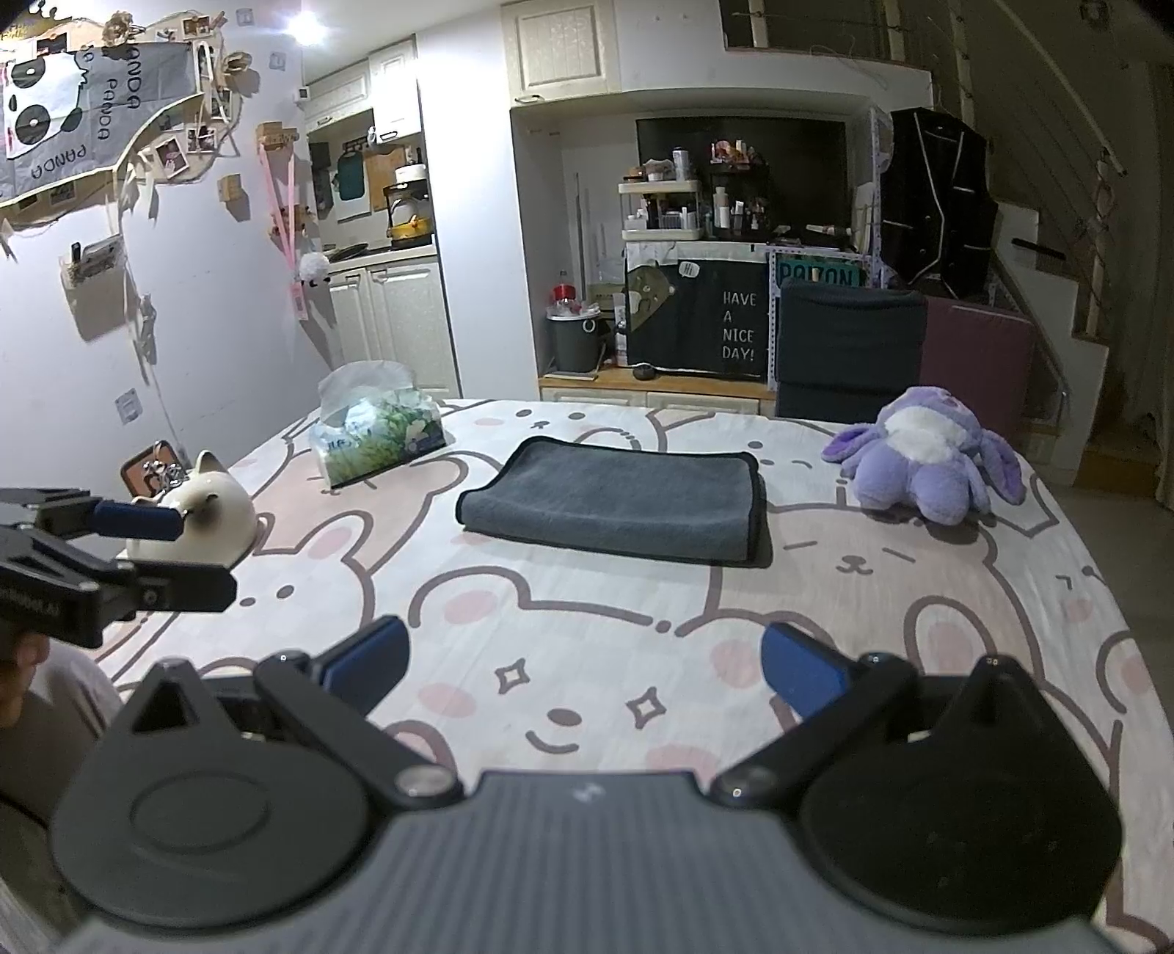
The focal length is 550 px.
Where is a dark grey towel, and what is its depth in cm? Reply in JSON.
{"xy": [695, 508], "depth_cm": 54.0}
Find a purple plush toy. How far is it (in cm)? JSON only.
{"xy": [923, 442], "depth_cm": 50.6}
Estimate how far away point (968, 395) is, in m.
1.610
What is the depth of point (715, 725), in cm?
33.7
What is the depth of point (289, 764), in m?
0.054
